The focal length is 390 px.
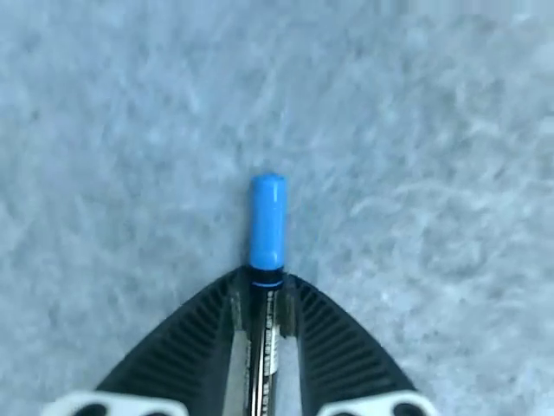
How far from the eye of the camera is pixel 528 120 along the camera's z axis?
100 millimetres

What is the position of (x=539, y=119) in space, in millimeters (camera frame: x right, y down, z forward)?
(64, -23, 100)

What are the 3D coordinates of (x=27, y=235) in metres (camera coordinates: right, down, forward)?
(-0.074, 0.008, 0.111)

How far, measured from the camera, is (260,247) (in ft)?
0.358

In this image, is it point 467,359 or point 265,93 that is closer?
point 265,93

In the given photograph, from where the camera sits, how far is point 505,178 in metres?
0.105

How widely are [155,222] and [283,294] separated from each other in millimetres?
41

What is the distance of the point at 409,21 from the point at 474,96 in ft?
0.082

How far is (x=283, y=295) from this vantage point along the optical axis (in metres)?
0.109

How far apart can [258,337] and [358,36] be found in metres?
0.085

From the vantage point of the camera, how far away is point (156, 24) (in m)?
0.093

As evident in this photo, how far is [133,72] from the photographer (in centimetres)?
9.6

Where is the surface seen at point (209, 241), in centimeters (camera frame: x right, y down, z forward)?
(-2.2, 0.9, 11.1)

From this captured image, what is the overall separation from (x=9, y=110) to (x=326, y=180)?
0.274 ft

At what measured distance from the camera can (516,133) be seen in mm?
101

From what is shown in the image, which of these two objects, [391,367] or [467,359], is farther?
[467,359]

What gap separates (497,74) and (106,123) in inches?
3.89

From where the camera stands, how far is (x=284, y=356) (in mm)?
120

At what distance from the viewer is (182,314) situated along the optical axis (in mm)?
100
